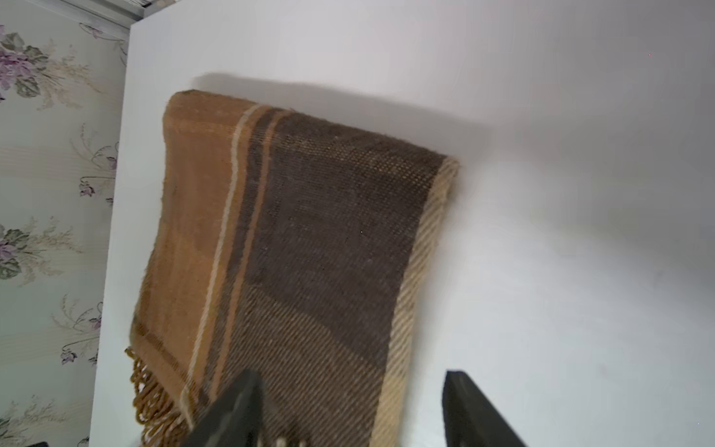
(1) What's the length of the vector from the point at (475, 236) to the point at (435, 71), in mm? Leave out the unit.
Solution: 80
(2) distance camera the point at (435, 71)
Report lengths in mm. Leave out the unit.
Solution: 165
(3) Estimate depth: the point at (609, 180). Report lengths in mm. Leave out the unit.
Solution: 126
(4) Please tell me the depth of the point at (66, 339) as seen from the camera. Report lengths in mm. Leave out the unit.
Solution: 467
(5) whether the point at (58, 229) is farther from the viewer than the point at (156, 271)
(yes/no)
Solution: yes
